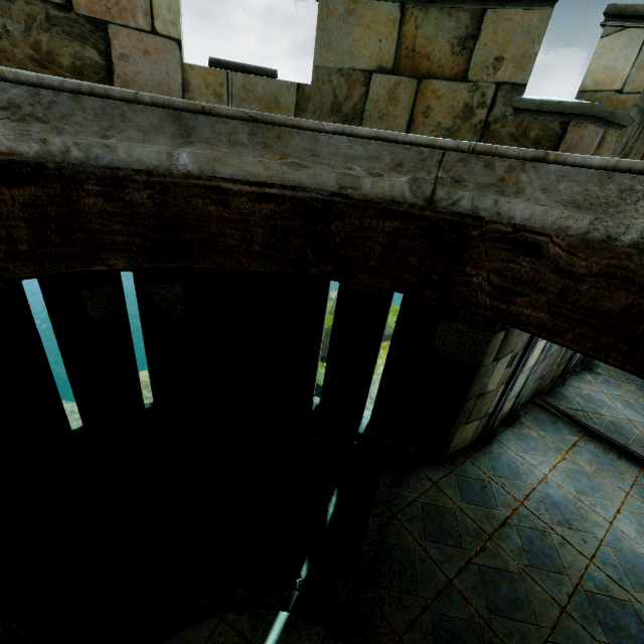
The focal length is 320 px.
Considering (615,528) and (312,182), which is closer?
(312,182)

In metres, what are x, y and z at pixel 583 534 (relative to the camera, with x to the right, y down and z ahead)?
(3.79, 3.09, 4.68)

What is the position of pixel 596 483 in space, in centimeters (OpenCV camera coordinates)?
(470, 277, 552)

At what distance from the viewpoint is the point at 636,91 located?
323 cm

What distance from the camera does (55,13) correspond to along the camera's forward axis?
2.75 meters

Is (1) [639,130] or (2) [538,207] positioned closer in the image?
(2) [538,207]

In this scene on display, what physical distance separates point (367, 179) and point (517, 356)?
15.4 feet

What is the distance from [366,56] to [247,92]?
1316 millimetres

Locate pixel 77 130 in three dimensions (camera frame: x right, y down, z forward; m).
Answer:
(-0.86, -0.68, 1.14)

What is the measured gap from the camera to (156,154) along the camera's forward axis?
121 centimetres

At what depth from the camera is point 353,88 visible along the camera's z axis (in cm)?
349

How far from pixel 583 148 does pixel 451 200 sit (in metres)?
3.10

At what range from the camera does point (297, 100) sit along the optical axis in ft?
11.8

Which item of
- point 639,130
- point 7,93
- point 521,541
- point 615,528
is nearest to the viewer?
point 7,93

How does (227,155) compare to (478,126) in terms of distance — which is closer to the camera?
(227,155)

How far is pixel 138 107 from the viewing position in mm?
1199

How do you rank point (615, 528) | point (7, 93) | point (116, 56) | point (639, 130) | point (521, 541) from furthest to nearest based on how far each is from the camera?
1. point (615, 528)
2. point (521, 541)
3. point (639, 130)
4. point (116, 56)
5. point (7, 93)

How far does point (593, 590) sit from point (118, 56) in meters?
8.01

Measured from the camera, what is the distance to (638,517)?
16.5 feet

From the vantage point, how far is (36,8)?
8.84 ft

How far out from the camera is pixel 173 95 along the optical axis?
3361mm

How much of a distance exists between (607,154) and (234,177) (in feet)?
13.7

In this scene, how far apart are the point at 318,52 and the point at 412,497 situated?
584 centimetres
